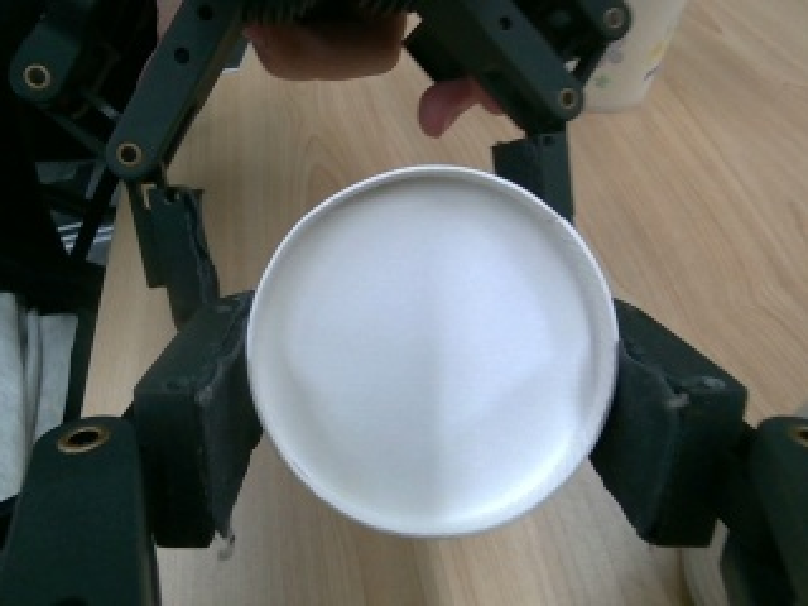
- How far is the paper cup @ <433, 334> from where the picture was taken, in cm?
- 7.8 centimeters
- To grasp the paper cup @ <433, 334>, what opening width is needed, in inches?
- 2.0 inches
